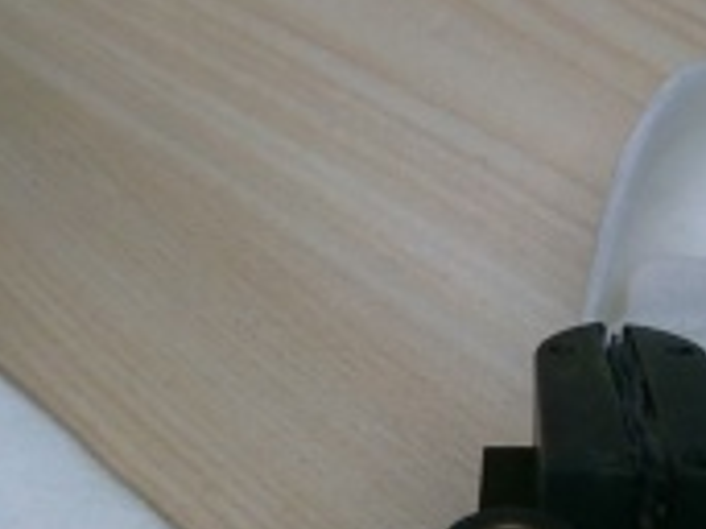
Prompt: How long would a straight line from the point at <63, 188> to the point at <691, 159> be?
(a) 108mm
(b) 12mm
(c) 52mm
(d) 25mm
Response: a

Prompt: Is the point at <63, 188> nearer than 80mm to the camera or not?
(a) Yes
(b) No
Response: b

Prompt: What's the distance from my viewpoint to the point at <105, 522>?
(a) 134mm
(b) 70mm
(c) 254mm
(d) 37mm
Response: a

